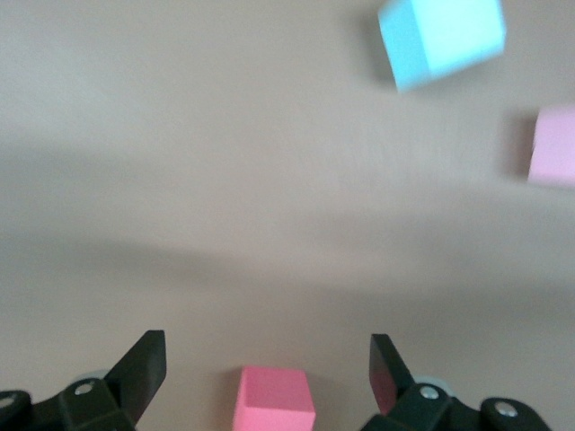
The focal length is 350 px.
(1) if the hand moves 12 in straight ahead, does it still fall short of the pink block located at (552, 168)
Solution: no
(2) In the hand cam, gripper up or down to aim squarely at the pink block located at (552, 168)?
Solution: up
(3) Test item: indicate whether the pink block located at (552, 168) is located left or right of the gripper.
Solution: right
